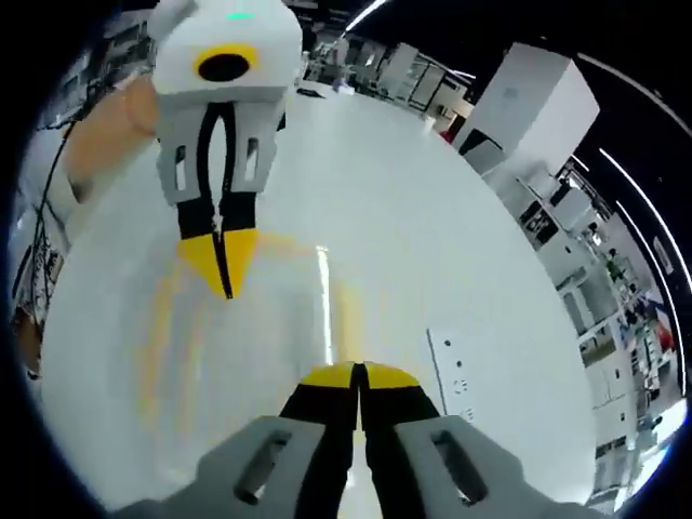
Question: How far would I have to move to get from pixel (521, 112) to pixel (271, 323) in a straight line? I need it in cm. A rough figure will do.
Answer: 307 centimetres

Question: Where along the depth axis is pixel (429, 430), counting from the camera? I need it in cm. A rough figure will do.
Answer: 5 centimetres

Question: Let me know the depth of pixel (271, 323). I need it in cm. A rough figure will do.
Answer: 21 centimetres

Question: Compute the depth of pixel (521, 112) in camera coordinates. I need it in cm. A rough figure will do.
Answer: 169 centimetres

Question: Which sits closer to the camera, pixel (224, 159) or pixel (213, 267), in this frame?
Answer: pixel (213, 267)

Question: Which is the closer of the two, pixel (310, 83) or pixel (249, 321)?
Answer: pixel (249, 321)

